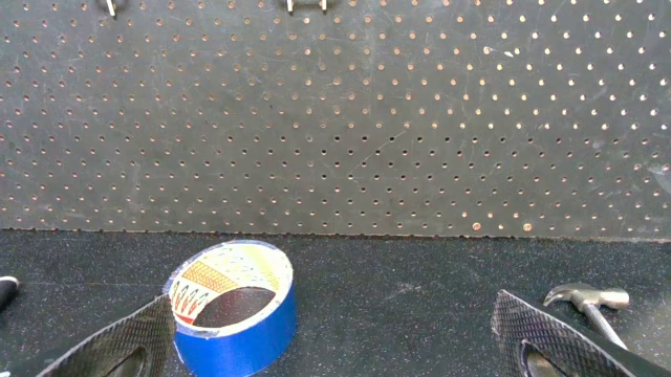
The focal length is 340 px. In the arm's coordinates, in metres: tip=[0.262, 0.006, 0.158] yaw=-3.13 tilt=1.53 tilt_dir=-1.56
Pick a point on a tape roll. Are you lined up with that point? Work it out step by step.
Tape roll: at (233, 305)
Going straight down, the gripper lands: below the picture
Error right in the picture ≈ -0.089 m
Error up in the picture ≈ 0.126 m
Picture right, in the arm's axes = (cos(yaw), sin(yaw)) = (cos(-3.13), sin(-3.13)) = (-1.000, -0.012)
Picture up, in the arm's axes = (-sin(yaw), cos(yaw)) = (0.012, -1.000)
Move = error right × picture right + error up × picture up = -0.089 × (-1.000, -0.012) + 0.126 × (0.012, -1.000) = (0.091, -0.125) m
Target = tip + move = (0.262, 0.006) + (0.091, -0.125) = (0.353, -0.119) m
Length of the move = √(0.091² + (-0.125)²) = 0.155 m
Lined up (within 0.02 m)? 0.155 ≥ 0.02, so no
